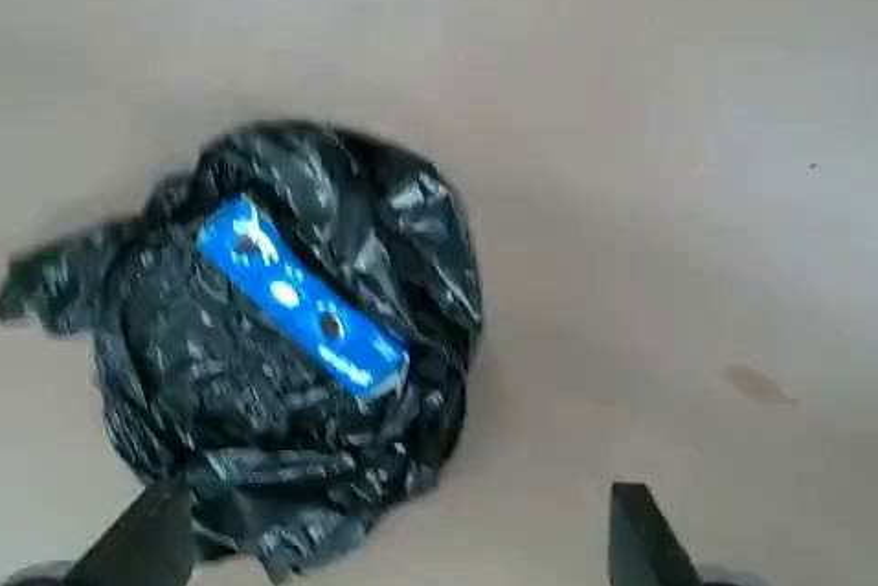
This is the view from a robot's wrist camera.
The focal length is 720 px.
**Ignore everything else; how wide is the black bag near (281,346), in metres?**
~0.366 metres

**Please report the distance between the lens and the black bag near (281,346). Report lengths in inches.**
~23.9 inches

